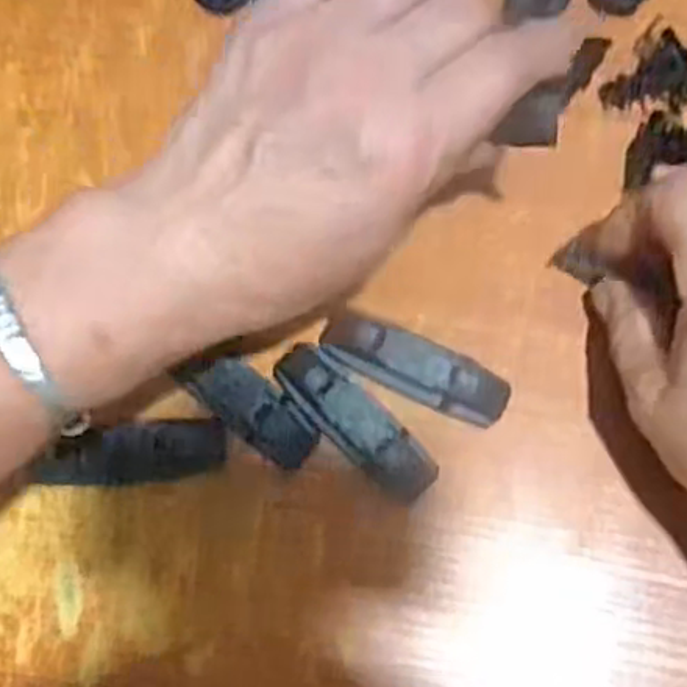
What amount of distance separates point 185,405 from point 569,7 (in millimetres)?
218

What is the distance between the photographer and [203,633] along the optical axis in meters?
0.359

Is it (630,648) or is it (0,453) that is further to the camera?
(630,648)

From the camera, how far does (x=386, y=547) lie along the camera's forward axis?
0.365 meters

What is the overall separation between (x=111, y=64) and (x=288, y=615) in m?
0.232

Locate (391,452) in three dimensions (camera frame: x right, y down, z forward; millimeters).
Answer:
(17, 40, 354)

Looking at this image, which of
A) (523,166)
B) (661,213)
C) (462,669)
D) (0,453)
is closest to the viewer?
(0,453)

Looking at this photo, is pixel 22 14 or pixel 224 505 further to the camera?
pixel 22 14

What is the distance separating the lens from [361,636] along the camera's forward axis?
35.9 centimetres

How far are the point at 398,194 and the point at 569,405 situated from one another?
12.6cm

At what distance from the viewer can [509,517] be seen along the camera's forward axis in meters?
0.364

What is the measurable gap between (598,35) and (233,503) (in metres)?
0.234

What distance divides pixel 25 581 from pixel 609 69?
0.301 meters

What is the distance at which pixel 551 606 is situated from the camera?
14.02 inches

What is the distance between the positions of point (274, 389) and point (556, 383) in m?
0.107

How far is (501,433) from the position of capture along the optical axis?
0.370m

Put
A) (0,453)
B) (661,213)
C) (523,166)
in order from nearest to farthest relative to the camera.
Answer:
(0,453), (661,213), (523,166)

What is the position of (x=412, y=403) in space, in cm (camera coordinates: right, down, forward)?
(2.7, 2.3, 37.2)

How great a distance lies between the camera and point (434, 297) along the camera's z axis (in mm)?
381

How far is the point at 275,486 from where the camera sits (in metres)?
0.369

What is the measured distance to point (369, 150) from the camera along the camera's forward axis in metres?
0.282

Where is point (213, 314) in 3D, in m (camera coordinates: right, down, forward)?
(-0.038, -0.008, 0.288)

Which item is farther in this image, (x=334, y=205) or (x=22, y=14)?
(x=22, y=14)
